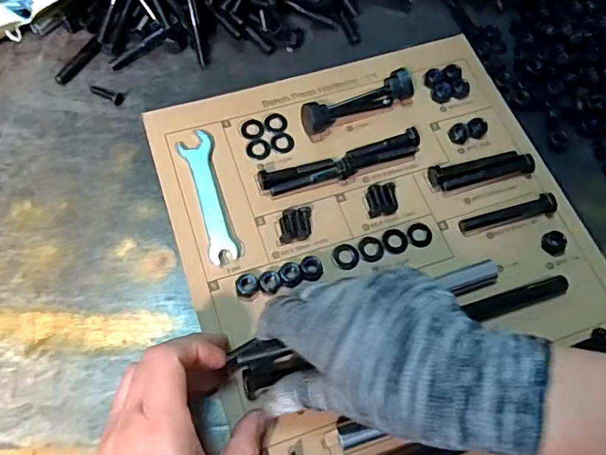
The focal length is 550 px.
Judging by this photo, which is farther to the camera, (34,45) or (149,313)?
(34,45)

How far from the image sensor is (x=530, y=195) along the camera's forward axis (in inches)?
17.07

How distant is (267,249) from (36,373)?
177mm

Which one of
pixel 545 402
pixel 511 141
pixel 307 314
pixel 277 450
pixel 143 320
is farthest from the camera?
pixel 511 141

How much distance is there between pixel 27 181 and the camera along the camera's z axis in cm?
42.3

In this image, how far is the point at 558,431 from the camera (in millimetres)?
254

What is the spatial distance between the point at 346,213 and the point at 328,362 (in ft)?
0.54

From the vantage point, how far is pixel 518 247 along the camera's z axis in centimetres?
42.0

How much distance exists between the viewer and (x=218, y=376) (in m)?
0.36

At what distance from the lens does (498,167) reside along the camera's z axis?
43.2 centimetres

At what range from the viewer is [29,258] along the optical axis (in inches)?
15.70

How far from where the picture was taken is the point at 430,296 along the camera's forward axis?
11.78 inches

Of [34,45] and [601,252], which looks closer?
[601,252]

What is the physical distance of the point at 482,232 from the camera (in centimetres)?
42.1

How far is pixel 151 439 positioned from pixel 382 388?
119 millimetres

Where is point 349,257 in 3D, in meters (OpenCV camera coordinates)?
(0.035, 0.022, 0.408)

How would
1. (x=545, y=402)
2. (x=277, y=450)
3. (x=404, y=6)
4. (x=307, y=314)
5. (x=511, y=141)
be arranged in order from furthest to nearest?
1. (x=404, y=6)
2. (x=511, y=141)
3. (x=277, y=450)
4. (x=307, y=314)
5. (x=545, y=402)

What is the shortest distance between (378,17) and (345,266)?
0.831 ft

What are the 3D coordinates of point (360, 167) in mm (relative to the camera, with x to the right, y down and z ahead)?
(46, -48, 438)

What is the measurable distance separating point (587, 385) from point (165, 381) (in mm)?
209

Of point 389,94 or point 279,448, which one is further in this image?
point 389,94

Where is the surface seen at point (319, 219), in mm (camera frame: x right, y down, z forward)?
(13, -6, 420)

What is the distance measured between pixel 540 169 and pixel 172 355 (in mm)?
320
